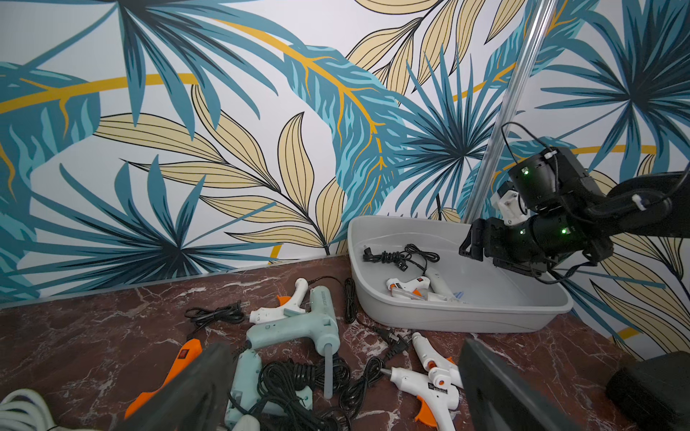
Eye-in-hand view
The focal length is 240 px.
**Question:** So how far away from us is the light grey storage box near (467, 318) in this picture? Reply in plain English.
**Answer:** Roughly 45.7 centimetres from the viewpoint.

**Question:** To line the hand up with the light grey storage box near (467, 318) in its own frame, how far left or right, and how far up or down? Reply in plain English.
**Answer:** Shift 23.2 centimetres right and 28.2 centimetres down.

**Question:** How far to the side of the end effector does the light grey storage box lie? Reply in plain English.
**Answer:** Should be 23.2 centimetres right.

